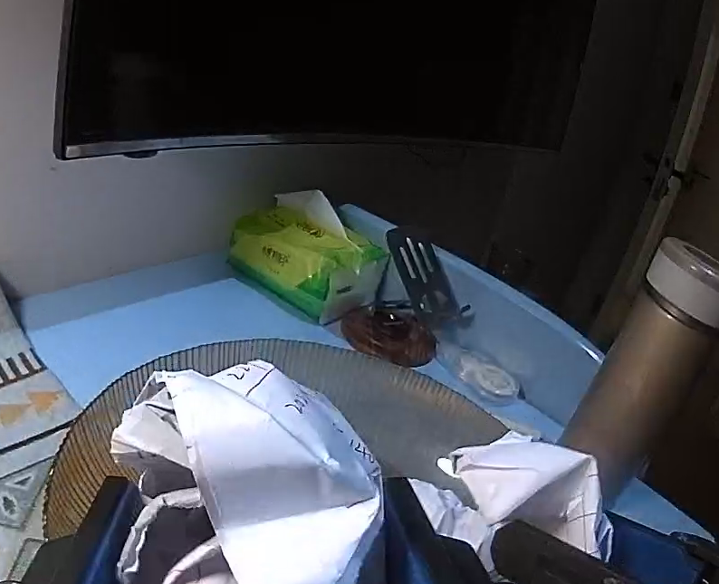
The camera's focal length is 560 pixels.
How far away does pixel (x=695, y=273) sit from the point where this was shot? Looks like 30.7 centimeters.
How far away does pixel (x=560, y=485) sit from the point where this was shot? Looks like 16.0 centimeters.
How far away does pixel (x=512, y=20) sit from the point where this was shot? Looks like 65.6 centimeters.
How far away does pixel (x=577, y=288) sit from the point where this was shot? Looks like 176.9 centimeters.
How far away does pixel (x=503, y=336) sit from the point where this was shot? Looks like 51.6 centimeters.
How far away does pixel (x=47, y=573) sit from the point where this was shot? Looks like 7.1 centimeters.
